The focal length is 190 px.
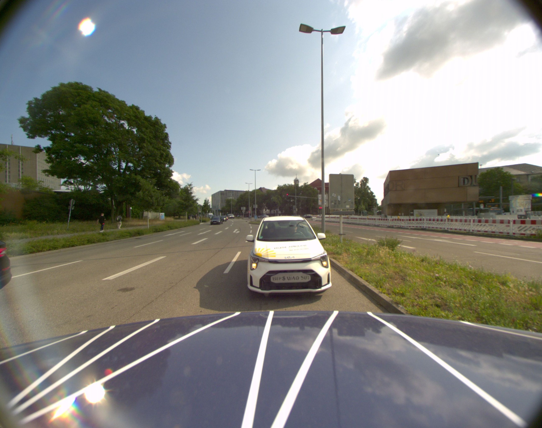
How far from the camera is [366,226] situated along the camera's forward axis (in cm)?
2367

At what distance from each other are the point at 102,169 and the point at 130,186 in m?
3.18

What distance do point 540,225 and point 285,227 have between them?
14.8 metres

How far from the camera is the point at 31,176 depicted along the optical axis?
45.3 metres

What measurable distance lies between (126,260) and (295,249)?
762 cm

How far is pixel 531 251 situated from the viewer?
8003 millimetres

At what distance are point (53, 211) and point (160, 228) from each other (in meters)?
19.1

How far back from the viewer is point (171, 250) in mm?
9812

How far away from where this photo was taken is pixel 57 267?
6.98 metres

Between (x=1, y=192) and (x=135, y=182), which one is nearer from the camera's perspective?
(x=1, y=192)

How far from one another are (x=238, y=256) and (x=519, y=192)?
113 metres

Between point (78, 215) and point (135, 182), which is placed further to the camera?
point (78, 215)

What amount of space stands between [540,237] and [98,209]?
4988 centimetres

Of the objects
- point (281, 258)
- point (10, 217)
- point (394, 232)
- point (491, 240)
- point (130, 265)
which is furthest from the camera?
point (10, 217)

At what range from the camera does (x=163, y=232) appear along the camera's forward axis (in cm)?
1971

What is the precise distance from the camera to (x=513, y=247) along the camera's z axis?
28.6 ft

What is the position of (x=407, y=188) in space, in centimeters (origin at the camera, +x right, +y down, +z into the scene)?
(1858, -374, 2619)

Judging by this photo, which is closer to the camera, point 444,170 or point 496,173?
point 444,170

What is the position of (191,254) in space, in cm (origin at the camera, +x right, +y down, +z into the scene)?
(-361, 172, 850)

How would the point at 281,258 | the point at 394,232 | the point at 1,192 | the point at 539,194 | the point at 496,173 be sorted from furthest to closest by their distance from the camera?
the point at 496,173 > the point at 539,194 > the point at 394,232 > the point at 1,192 > the point at 281,258

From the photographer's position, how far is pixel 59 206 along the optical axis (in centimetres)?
2656

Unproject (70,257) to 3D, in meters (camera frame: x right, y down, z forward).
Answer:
(-9.18, 1.87, 8.69)

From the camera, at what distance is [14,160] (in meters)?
8.14
